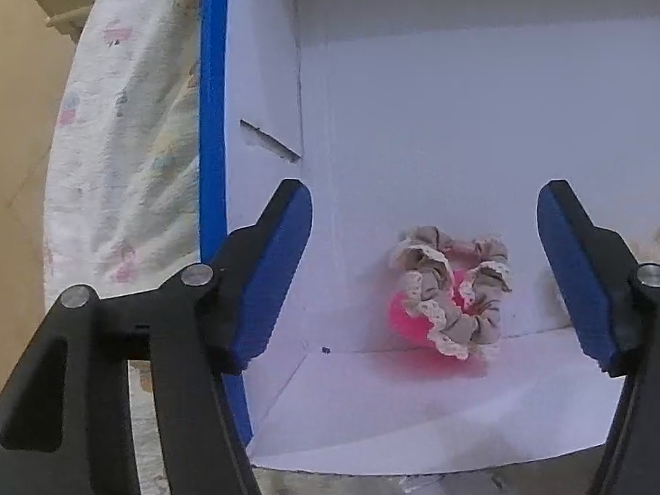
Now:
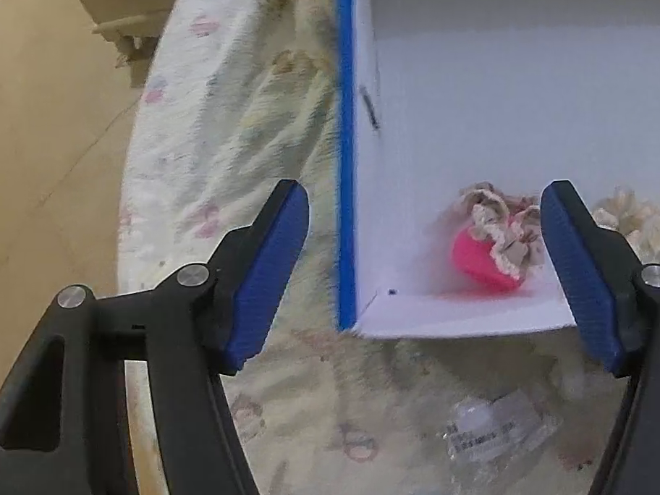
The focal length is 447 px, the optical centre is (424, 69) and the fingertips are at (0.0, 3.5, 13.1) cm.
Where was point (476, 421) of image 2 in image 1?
out of view
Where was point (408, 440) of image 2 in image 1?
out of view
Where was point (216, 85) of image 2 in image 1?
[126, 103]
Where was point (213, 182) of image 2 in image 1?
[126, 218]
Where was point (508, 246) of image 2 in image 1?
[450, 325]
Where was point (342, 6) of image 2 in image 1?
[211, 14]
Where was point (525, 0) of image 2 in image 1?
out of view
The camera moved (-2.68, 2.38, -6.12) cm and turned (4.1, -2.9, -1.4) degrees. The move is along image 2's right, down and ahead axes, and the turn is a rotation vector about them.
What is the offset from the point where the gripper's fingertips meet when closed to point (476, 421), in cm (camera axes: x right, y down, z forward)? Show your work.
In image 1: out of view, so can't triangulate
Estimated depth ≈ 19.3 cm
Right of the camera ≈ 2.9 cm
Down from the camera ≈ 19.9 cm
From the fingertips = (right, down, depth) - fingertips = (2.9, 19.9, 19.3) - (0.0, 3.5, 13.1) = (2.9, 16.4, 6.2) cm
Between the fingers? no
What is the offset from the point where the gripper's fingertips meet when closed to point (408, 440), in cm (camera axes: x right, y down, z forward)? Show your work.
In image 1: out of view, so can't triangulate
Estimated depth ≈ 18.6 cm
Right of the camera ≈ -0.9 cm
Down from the camera ≈ 20.8 cm
From the fingertips = (right, down, depth) - fingertips = (-0.9, 20.8, 18.6) - (0.0, 3.5, 13.1) = (-0.9, 17.3, 5.5) cm
Between the fingers? no
